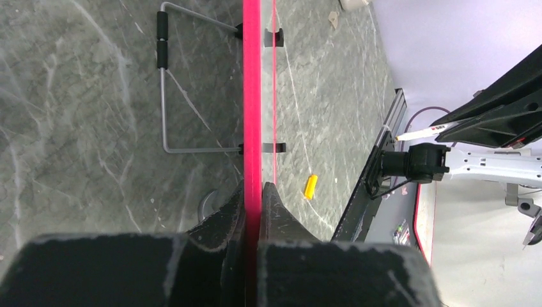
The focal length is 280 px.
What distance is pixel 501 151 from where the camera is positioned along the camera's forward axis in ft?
1.80

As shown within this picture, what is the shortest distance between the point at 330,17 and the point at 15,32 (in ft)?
1.58

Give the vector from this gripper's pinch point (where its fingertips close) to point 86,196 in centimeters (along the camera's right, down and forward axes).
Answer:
(-14.9, 1.7, 8.1)

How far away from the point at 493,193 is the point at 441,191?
18.8cm

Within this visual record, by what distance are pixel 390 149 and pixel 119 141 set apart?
67.8 cm

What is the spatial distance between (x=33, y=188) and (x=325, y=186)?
0.42 m

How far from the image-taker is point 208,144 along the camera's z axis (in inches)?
12.69

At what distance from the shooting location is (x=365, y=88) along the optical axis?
2.141ft

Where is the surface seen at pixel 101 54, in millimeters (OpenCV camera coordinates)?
(-147, -87, 237)

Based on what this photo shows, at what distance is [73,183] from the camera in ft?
0.73

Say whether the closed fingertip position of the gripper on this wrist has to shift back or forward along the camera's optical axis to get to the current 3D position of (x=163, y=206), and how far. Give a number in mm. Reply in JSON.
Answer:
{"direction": "forward", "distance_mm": 132}

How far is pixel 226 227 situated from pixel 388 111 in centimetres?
78.6

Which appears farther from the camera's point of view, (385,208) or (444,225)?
(444,225)

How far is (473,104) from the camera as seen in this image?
281 mm

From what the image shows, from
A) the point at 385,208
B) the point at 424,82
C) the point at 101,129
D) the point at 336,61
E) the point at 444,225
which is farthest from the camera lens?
the point at 444,225

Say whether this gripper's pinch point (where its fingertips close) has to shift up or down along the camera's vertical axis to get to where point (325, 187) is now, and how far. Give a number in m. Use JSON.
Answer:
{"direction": "down", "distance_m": 0.042}

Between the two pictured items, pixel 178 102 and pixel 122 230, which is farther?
pixel 178 102

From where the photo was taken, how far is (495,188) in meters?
1.14

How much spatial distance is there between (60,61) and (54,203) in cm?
11.2

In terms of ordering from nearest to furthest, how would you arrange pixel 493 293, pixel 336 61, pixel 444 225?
pixel 336 61 → pixel 444 225 → pixel 493 293

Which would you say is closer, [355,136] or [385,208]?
[355,136]

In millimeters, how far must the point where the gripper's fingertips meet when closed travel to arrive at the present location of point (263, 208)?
46

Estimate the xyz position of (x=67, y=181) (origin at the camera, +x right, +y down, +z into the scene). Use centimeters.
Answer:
(-16.3, 2.2, 22.0)

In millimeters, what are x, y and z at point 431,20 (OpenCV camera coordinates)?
(405, -338, 687)

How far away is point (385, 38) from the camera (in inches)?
29.61

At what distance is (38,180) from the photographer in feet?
0.68

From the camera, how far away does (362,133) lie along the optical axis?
2.103ft
